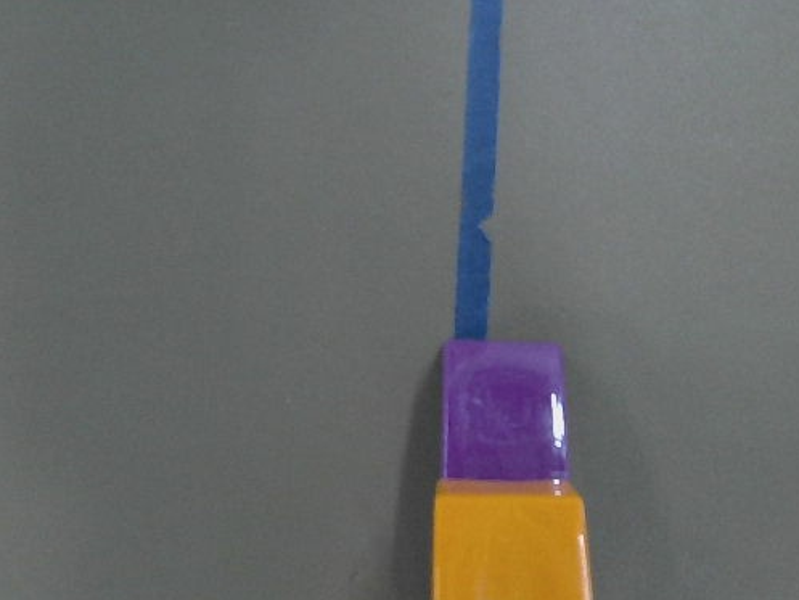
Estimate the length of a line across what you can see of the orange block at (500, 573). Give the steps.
Actual span ≈ 3.0 cm
Opposite edges: (434, 573), (589, 573)
Span in pixels = 589 - 434 = 155 px
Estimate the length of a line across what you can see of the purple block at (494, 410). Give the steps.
Actual span ≈ 2.9 cm
Opposite edges: (444, 410), (563, 410)
Span in pixels = 563 - 444 = 119 px
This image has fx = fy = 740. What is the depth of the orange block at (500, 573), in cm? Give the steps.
Distance = focal length × actual span / span in pixels = 740 × 3.0 / 155 = 14.3 cm
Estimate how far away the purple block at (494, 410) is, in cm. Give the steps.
Distance = focal length × actual span / span in pixels = 740 × 2.9 / 119 = 18.0 cm
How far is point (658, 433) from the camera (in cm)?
21.3
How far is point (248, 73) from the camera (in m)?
0.22
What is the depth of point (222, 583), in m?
0.20
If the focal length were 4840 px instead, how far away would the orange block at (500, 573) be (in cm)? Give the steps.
Distance = focal length × actual span / span in pixels = 4840 × 3.0 / 155 = 93.7 cm
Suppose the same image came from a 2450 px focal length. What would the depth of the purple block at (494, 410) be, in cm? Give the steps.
Distance = focal length × actual span / span in pixels = 2450 × 2.9 / 119 = 59.7 cm
